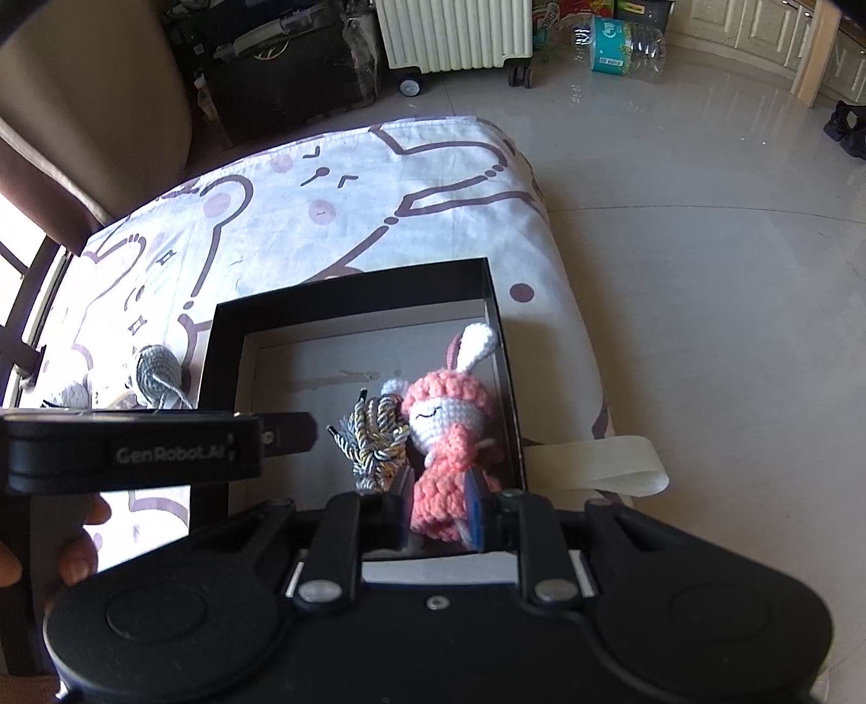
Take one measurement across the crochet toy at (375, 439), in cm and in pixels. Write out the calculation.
Real span ≈ 4.1 cm
Opposite edges: (345, 454), (406, 424)
Span in pixels = √((406 − 345)² + (454 − 424)²) = 68 px
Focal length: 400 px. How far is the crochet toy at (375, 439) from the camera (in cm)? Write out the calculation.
Depth = focal length × real span ÷ span in pixels = 400 × 4.1 ÷ 68 = 24.1 cm
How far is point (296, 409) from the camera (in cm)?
29.1
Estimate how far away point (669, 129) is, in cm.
67.8
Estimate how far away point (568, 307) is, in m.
0.321
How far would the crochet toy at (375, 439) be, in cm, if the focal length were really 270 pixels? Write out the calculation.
Depth = focal length × real span ÷ span in pixels = 270 × 4.1 ÷ 68 = 16.3 cm
